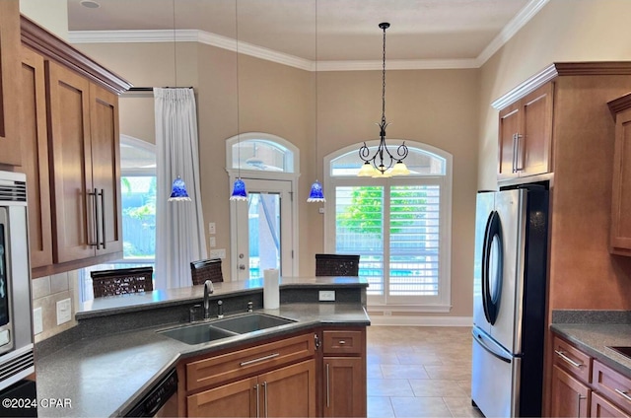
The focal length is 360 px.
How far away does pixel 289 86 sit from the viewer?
505 cm

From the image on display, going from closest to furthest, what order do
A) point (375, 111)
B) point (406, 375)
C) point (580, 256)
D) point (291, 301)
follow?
point (580, 256), point (291, 301), point (406, 375), point (375, 111)

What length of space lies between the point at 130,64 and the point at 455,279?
509 cm

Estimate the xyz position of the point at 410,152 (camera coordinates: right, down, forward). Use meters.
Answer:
(1.38, -0.82, 5.28)

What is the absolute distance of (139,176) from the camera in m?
4.38

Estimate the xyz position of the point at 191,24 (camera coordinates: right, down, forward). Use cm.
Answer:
(-138, -206, 405)

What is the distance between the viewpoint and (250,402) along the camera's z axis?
87.7 inches

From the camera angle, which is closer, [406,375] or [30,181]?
[30,181]

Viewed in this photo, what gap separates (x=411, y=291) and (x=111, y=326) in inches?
160

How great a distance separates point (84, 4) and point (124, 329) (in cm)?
325

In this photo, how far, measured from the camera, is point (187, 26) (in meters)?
4.09

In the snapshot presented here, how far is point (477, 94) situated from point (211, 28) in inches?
144

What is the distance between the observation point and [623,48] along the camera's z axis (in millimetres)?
2701

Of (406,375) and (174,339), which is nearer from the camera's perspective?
(174,339)

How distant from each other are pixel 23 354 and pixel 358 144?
4678 mm

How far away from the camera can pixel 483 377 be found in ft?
9.85

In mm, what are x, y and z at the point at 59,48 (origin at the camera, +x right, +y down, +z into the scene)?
(-1179, -739, 1674)

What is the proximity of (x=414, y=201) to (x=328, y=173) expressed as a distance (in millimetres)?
1308

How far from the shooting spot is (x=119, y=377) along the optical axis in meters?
1.73

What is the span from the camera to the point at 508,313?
8.57ft

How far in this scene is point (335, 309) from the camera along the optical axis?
289 cm

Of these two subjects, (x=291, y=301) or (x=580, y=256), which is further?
(x=291, y=301)

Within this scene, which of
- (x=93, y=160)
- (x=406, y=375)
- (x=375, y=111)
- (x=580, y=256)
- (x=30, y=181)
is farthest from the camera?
(x=375, y=111)
